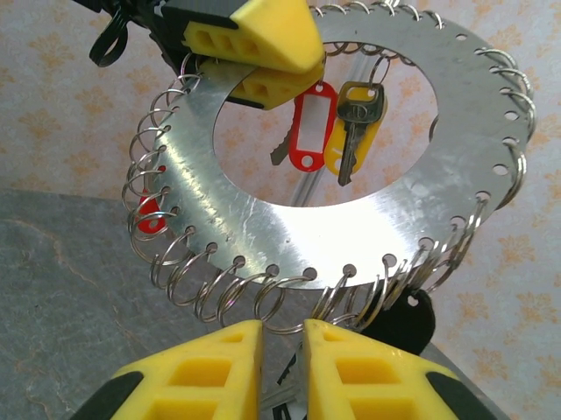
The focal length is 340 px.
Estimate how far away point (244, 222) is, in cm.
11.5
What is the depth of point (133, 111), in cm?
64.9
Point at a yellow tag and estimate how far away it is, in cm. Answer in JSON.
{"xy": [359, 94], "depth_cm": 16.1}
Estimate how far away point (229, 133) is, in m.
0.776
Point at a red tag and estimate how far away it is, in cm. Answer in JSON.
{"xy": [316, 104], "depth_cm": 17.3}
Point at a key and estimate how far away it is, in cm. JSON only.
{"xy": [359, 114], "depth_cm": 16.4}
